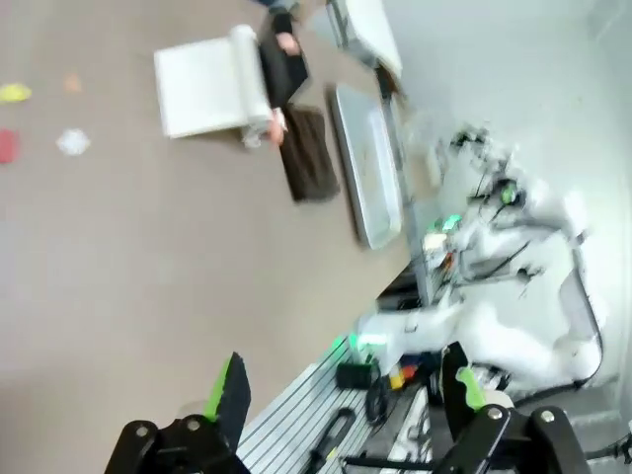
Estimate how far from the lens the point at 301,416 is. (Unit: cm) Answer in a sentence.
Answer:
The estimated depth of the point at 301,416 from the camera is 72.7 centimetres.
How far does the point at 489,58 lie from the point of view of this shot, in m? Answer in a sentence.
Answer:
The depth of the point at 489,58 is 3.184 metres.
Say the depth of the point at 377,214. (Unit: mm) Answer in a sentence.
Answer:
The point at 377,214 appears at a camera distance of 888 millimetres.
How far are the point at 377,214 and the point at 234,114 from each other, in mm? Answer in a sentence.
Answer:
The distance separating the point at 377,214 and the point at 234,114 is roughly 587 millimetres.
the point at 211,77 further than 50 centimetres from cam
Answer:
Nope.
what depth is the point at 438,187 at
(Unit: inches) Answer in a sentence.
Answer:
From the viewpoint of this photo, the point at 438,187 is 110.7 inches away.
